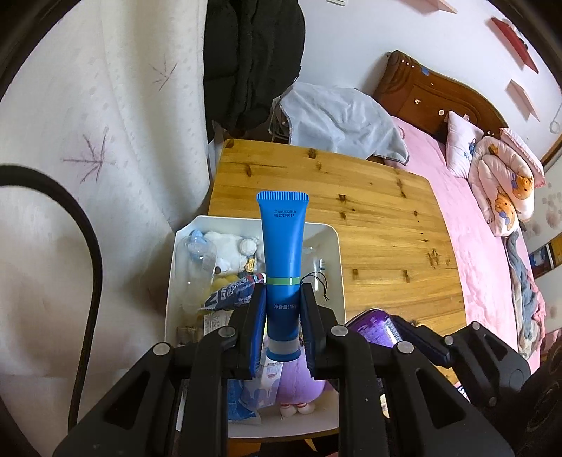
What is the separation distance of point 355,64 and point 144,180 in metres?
1.016

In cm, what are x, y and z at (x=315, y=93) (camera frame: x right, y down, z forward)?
(13.2, -53.9, 68.3)

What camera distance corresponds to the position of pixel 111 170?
0.467 feet

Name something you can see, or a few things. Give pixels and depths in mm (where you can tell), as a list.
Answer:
- white bin [337,268]: 299 mm
- wooden table [386,225]: 447 mm
- blue tube [282,253]: 106 mm
- white curtain [105,141]
- dark sachet [232,295]: 227 mm

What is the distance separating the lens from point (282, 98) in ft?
2.212

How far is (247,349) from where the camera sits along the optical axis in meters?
0.073

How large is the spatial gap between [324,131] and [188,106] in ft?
1.793

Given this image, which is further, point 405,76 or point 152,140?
point 405,76

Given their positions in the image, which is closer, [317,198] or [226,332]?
[226,332]

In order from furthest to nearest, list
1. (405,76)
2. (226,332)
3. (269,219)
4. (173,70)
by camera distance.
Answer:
(405,76), (173,70), (269,219), (226,332)

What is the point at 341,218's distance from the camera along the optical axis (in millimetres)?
434

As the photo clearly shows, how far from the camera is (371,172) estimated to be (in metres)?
0.516

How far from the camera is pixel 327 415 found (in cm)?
23.4

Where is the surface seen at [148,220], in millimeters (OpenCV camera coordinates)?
(-160, -18, 226)

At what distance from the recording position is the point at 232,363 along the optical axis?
0.221ft

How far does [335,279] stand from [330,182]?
25.3 cm

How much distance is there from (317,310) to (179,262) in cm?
21.9

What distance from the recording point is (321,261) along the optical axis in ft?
1.101
